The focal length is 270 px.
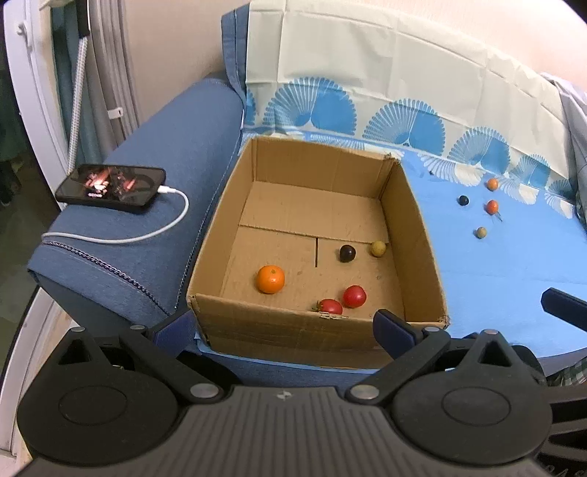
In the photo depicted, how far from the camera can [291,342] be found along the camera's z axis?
290 millimetres

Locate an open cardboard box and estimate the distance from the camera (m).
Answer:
(421, 235), 0.344 m

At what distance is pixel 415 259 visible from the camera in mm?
354

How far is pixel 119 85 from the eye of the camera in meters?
0.694

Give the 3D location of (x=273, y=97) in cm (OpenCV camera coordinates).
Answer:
(-3.4, -39.2, 64.8)

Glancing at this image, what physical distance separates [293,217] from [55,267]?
0.377 metres

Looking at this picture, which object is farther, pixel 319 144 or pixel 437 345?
pixel 319 144

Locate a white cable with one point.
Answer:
(146,235)

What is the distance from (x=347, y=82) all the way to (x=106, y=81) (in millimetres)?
693

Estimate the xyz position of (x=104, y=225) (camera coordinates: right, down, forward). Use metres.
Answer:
(-0.207, -0.023, 0.260)

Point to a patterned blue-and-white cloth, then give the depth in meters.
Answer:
(403,109), 0.657 meters

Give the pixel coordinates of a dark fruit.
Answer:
(347, 252)

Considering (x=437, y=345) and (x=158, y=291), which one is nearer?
(x=437, y=345)

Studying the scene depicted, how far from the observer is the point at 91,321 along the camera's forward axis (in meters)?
0.261

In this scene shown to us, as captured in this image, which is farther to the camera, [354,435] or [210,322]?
[210,322]

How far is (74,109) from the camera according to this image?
475mm

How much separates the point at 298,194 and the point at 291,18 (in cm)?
49.0

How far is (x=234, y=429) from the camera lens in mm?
45

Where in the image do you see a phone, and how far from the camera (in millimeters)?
(111, 188), 285 millimeters

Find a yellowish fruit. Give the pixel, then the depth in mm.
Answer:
(378, 248), 422 mm

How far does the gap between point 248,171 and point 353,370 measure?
0.372 meters

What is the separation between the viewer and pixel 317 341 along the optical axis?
28.1 cm

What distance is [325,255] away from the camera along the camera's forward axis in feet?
1.411
